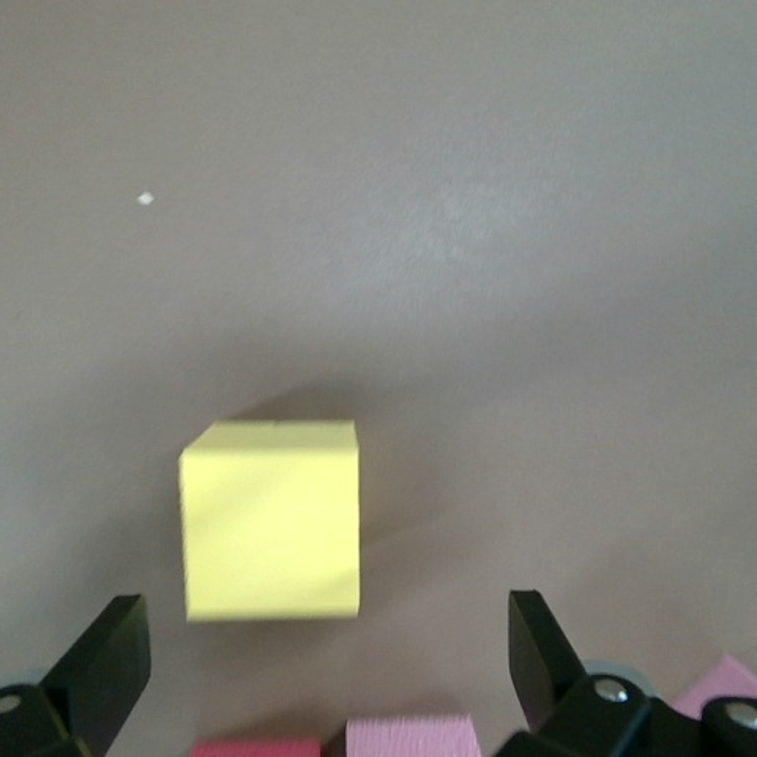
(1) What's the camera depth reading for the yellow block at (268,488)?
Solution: 22.4 centimeters
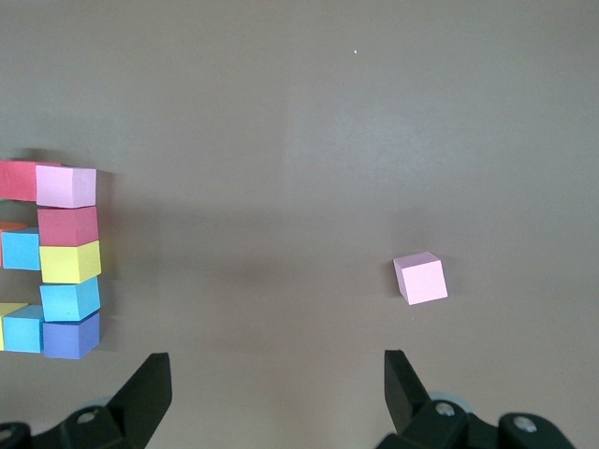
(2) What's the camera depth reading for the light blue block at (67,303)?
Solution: 57.9 centimeters
